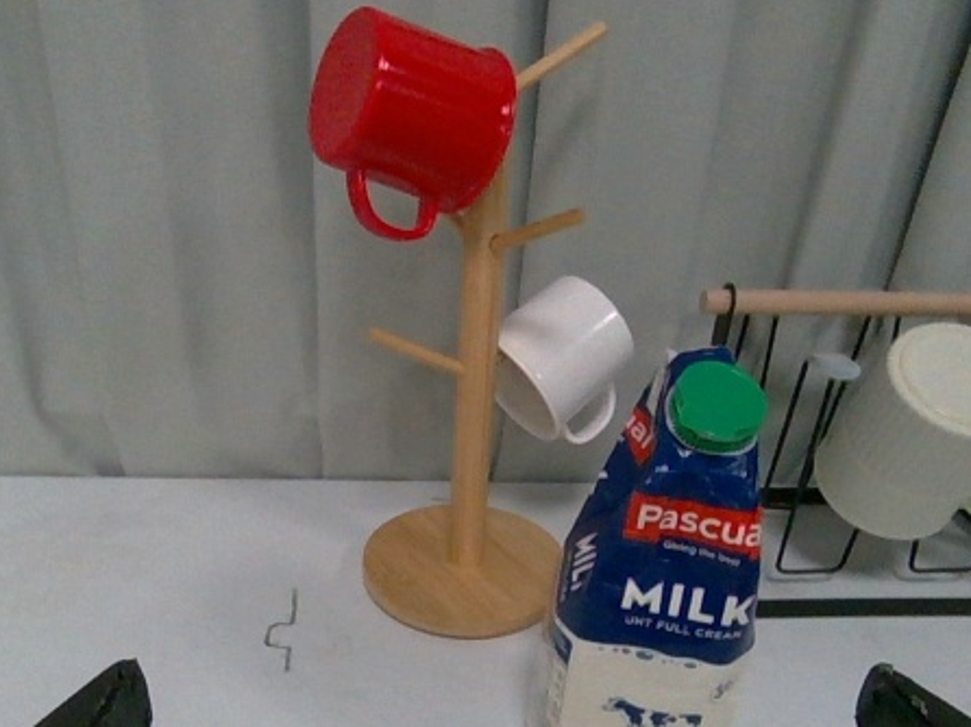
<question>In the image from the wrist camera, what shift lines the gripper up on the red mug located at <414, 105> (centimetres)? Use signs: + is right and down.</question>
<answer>-0.5, -2.8</answer>
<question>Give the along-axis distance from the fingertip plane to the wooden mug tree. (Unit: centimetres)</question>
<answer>35.3</answer>
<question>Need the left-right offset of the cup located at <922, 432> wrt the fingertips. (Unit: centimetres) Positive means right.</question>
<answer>24.5</answer>
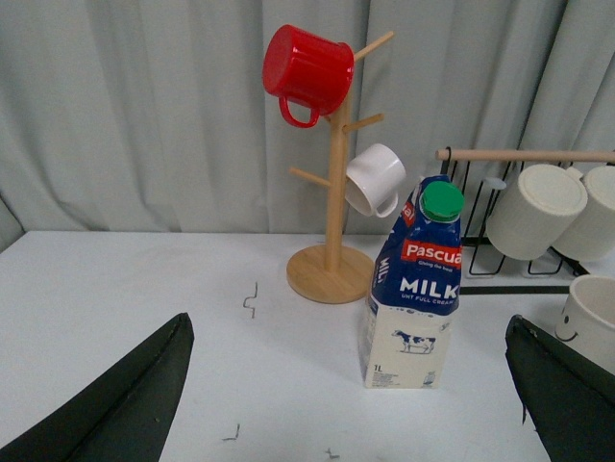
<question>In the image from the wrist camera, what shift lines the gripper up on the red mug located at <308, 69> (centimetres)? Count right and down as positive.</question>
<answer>-0.7, -2.6</answer>
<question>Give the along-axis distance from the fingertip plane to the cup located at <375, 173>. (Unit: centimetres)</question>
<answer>36.6</answer>
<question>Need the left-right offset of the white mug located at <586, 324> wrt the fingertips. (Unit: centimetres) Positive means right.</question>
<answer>25.5</answer>
